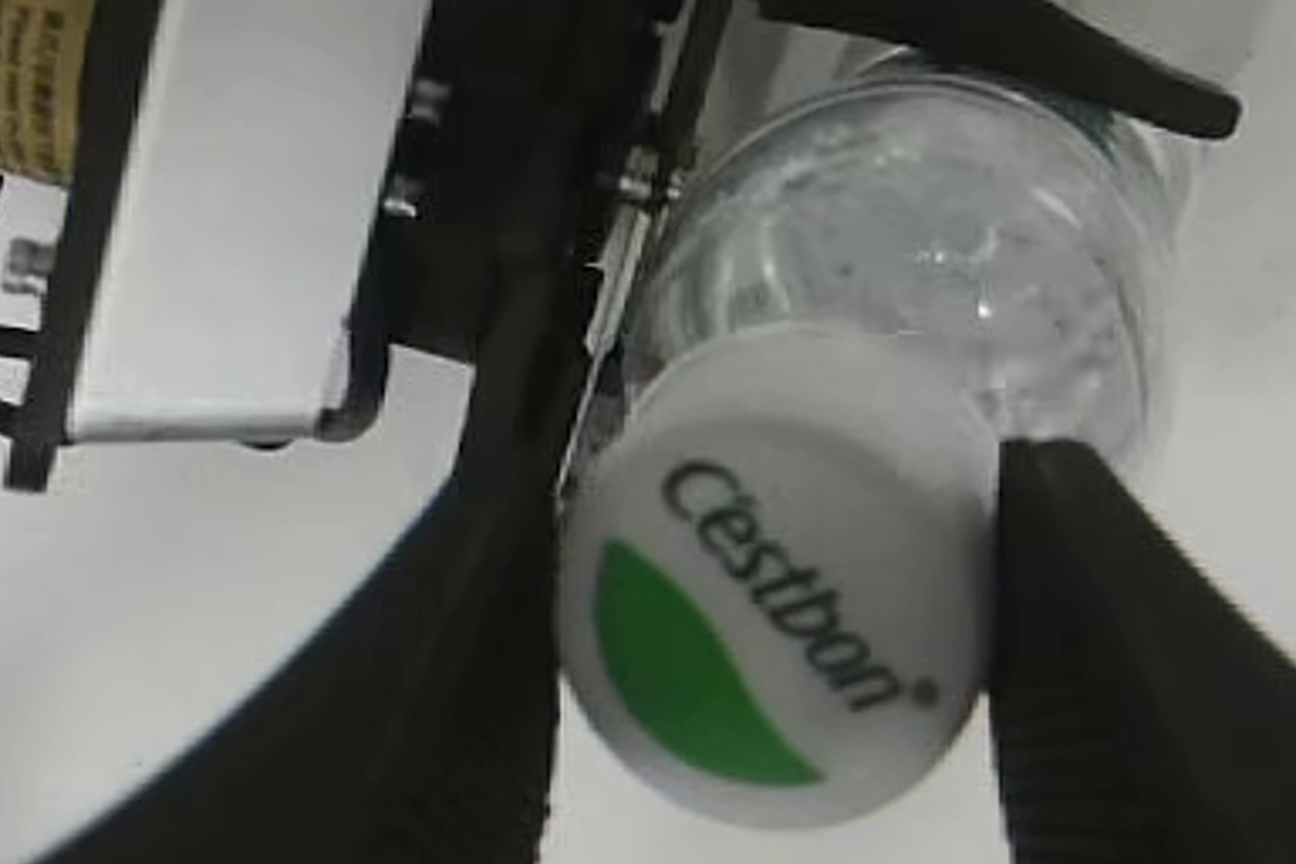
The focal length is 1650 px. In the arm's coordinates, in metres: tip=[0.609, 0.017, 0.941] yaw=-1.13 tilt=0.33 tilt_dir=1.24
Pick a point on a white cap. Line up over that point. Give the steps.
White cap: pixel (774, 619)
Where the gripper would land: (782, 565)
Error right in the picture ≈ -0.001 m
Error up in the picture ≈ -0.004 m
Picture right, in the arm's axes = (cos(yaw), sin(yaw)) = (cos(-1.13), sin(-1.13)) = (0.427, -0.904)
Picture up, in the arm's axes = (-sin(yaw), cos(yaw)) = (0.904, 0.427)
Move = error right · picture right + error up · picture up = -0.001 · (0.427, -0.904) + (-0.004) · (0.904, 0.427) = (-0.004, -0.001) m
New position = tip + move = (0.609, 0.017) + (-0.004, -0.001) = (0.605, 0.016) m
Distance to move = √((-0.004)² + (-0.001)²) = 0.004 m
Already lined up (within 0.02 m)? 0.004 < 0.02, so yes
